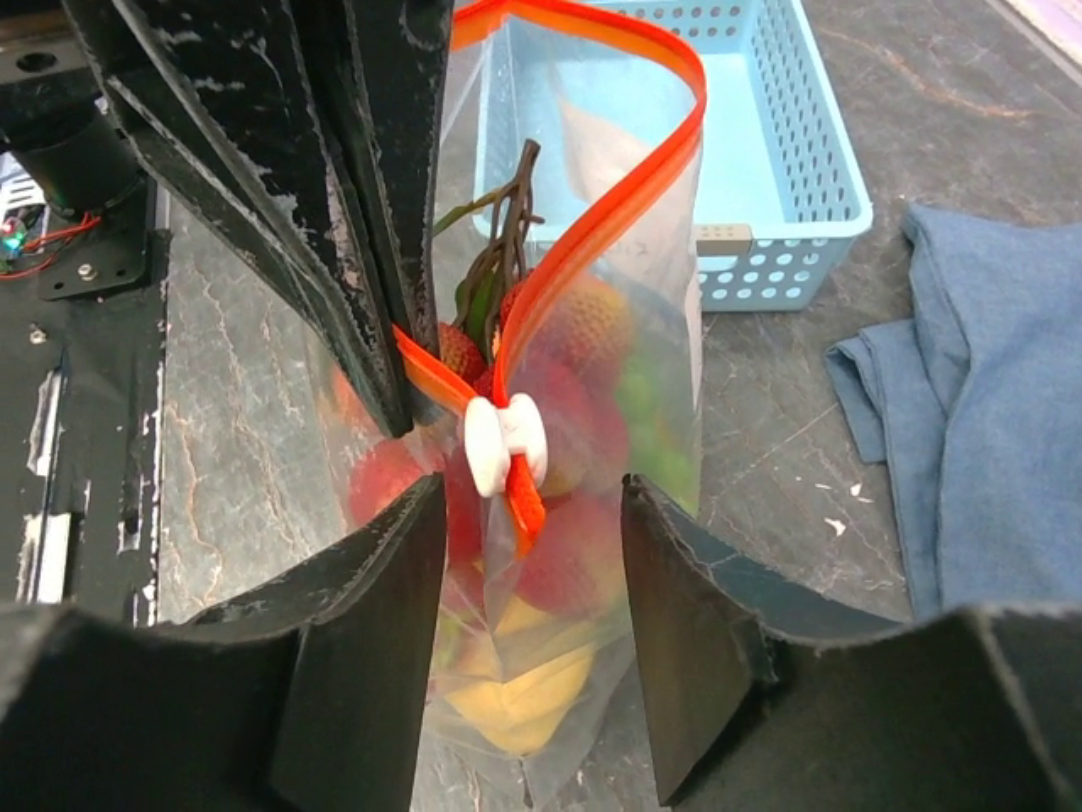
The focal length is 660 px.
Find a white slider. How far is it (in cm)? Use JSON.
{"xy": [494, 432], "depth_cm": 10.0}
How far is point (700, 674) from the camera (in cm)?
8.1
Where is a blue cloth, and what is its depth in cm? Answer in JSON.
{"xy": [959, 396], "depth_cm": 33.0}
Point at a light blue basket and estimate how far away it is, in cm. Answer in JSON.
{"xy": [783, 207], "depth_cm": 44.4}
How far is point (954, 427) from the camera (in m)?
0.33
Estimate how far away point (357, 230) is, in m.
0.10
